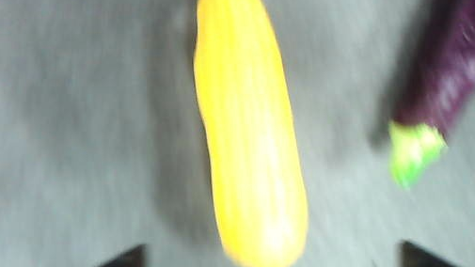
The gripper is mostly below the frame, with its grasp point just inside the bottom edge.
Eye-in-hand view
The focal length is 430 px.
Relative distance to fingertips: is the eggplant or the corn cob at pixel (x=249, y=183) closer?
The corn cob
